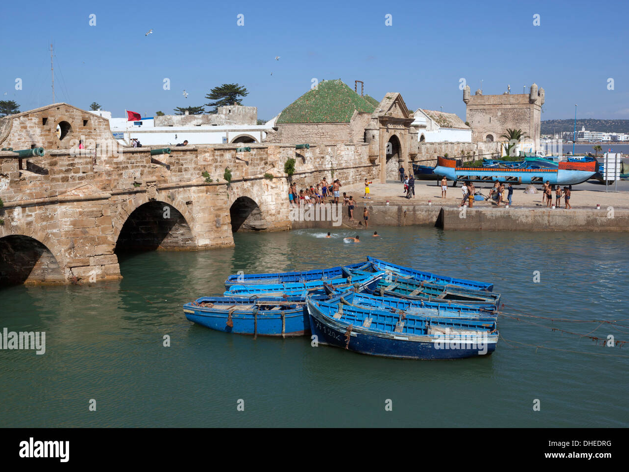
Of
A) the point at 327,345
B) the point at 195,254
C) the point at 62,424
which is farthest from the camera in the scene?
the point at 195,254

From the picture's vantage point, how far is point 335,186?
106ft

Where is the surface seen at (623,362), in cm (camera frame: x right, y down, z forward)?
(731, 299, 1388)

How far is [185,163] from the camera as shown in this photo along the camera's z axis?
24.0m

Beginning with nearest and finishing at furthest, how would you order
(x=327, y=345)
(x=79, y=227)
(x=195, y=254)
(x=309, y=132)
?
(x=327, y=345), (x=79, y=227), (x=195, y=254), (x=309, y=132)

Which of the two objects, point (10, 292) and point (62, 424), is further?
point (10, 292)

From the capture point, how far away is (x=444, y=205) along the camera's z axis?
31866 mm

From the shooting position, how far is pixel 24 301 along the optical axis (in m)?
18.2

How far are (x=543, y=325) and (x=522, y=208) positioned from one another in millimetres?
15635

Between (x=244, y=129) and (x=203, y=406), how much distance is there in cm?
3891

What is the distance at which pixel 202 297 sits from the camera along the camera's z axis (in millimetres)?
16770

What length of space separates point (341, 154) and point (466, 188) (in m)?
8.73

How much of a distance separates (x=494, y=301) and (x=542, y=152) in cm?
5581

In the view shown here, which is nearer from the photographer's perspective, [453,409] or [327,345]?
[453,409]

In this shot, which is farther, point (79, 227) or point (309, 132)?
point (309, 132)

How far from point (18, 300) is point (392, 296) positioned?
37.9 ft

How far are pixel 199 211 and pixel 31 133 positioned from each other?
705cm

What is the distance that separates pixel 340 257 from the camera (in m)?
24.0

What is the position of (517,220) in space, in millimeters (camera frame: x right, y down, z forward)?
(10265, -762, 29706)

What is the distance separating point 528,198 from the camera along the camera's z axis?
35.0 metres

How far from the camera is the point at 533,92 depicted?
225ft

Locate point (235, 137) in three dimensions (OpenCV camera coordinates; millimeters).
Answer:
(-6533, -8188, 48602)
